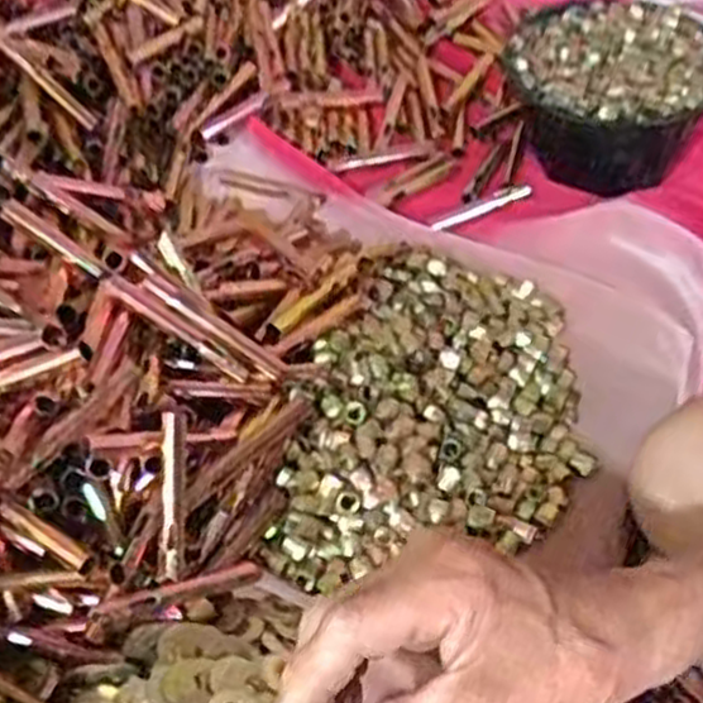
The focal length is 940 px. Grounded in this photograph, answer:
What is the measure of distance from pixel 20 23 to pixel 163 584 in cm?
49.8

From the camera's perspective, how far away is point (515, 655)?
31.3 cm

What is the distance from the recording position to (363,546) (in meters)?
0.51

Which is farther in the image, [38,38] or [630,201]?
[38,38]

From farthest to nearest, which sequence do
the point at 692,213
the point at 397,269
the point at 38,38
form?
the point at 38,38 → the point at 692,213 → the point at 397,269

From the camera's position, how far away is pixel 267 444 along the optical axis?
0.50 m

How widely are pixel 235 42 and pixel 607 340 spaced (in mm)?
397

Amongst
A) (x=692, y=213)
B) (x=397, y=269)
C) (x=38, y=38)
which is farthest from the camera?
(x=38, y=38)

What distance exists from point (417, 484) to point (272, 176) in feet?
1.07

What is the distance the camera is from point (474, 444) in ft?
1.77

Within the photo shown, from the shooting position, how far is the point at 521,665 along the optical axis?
0.31m

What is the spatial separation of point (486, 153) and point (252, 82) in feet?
0.62

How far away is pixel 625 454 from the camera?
0.56 meters

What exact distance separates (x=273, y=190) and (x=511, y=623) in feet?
1.62

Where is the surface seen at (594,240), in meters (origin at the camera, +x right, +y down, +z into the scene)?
(0.177, -0.077, 0.685)

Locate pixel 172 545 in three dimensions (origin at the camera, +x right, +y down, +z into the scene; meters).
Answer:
(-0.087, 0.098, 0.472)

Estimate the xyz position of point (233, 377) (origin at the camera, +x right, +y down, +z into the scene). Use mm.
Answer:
(-62, 17, 532)

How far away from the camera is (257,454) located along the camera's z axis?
50.1 centimetres

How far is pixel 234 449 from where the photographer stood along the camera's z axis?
1.634 feet

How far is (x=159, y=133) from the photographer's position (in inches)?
30.18

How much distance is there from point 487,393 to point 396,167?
0.841ft

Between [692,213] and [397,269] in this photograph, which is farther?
[692,213]

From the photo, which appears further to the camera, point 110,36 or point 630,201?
point 110,36
